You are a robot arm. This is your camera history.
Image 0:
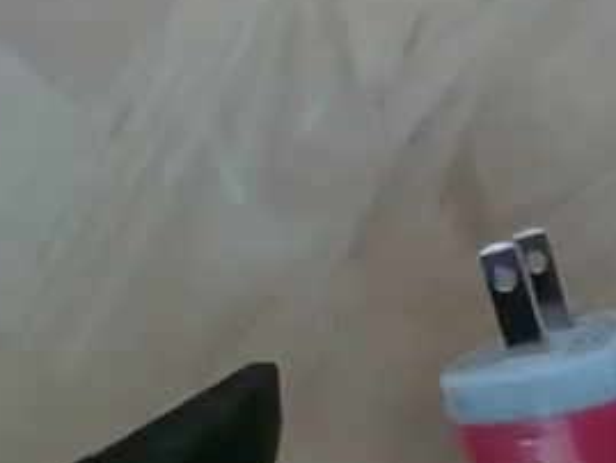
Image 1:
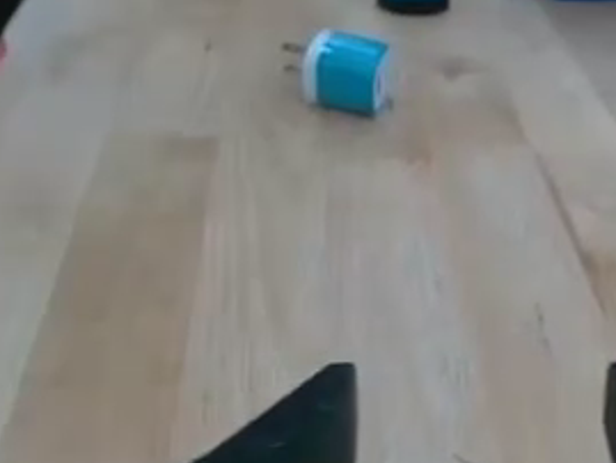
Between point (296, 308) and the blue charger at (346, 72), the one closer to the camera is point (296, 308).
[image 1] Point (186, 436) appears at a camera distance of 21 cm.
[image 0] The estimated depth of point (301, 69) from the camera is 13 cm.
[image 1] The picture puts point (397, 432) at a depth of 21 cm.
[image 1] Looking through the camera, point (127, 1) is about 46 cm away.
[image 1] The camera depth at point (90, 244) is 28 cm.
